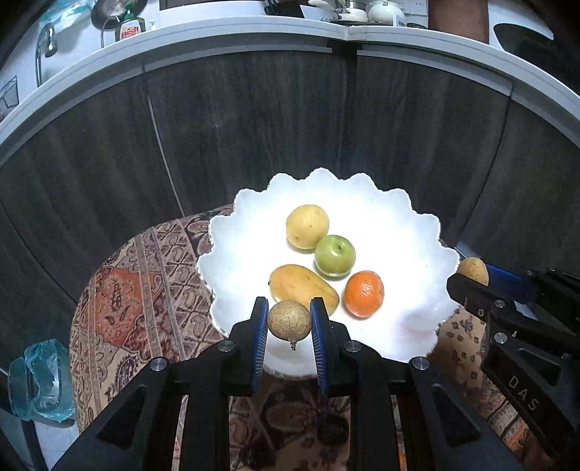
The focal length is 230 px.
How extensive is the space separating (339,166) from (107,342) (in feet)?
2.180

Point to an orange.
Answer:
[364, 294]

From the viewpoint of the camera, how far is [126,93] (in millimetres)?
248

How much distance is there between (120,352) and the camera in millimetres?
185

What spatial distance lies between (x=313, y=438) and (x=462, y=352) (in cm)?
19.0

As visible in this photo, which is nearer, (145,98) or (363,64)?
(145,98)

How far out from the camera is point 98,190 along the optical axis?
310mm

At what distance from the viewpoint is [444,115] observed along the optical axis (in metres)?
0.295

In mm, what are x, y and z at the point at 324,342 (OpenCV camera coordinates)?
(14, 41, 80)

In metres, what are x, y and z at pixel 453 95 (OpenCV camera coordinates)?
(0.282, -0.248, 0.257)

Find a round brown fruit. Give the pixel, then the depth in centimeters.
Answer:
[290, 320], 10.4 centimeters

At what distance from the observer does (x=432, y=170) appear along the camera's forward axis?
373 mm

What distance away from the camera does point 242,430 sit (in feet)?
0.471

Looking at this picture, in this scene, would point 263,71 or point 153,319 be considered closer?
point 153,319

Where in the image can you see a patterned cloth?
(145, 302)

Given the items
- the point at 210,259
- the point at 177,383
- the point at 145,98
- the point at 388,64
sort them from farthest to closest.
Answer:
the point at 388,64 > the point at 145,98 > the point at 210,259 > the point at 177,383

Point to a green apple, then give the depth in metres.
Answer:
(335, 256), 0.240 metres

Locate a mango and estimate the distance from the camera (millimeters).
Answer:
(303, 286), 218 millimeters

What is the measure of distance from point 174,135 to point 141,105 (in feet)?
0.299

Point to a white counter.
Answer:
(218, 26)

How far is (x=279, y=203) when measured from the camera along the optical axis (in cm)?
31.5

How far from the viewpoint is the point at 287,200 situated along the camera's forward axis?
0.319 metres

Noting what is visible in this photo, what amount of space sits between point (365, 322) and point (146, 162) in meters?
0.439
